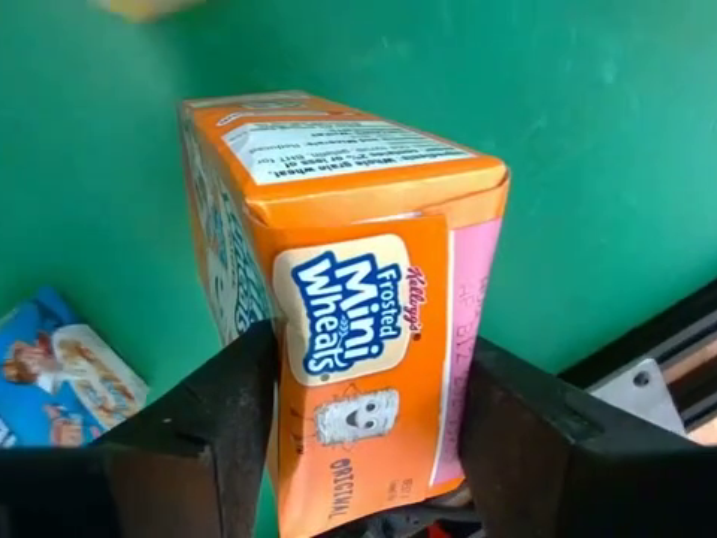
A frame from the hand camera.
(1) Tell me which of the surface at (x=32, y=441) and the orange box near (x=356, y=323) sits nearer to the lens.
Solution: orange box near (x=356, y=323)
(2) From the viewpoint of this shot, is the surface at (x=45, y=227) under 40 centimeters away? Answer yes or no.
Solution: Yes.
(3) Say how far the orange box near (x=356, y=323) is from the surface at (x=290, y=218). I need it in centimeters. Leave out the unit.
Solution: 1.9
(4) How far away from the viewer does the surface at (x=283, y=360) sit in centimeters? Leave out the unit.
Solution: 7.7
(5) Would you say the surface at (x=109, y=257) is behind the surface at (x=290, y=218), depth-wise, from the camera's view? Answer yes or no.
Solution: Yes.
(6) What is the depth value of the surface at (x=693, y=362) in centimeters? Leave out the unit.
Solution: 28.4
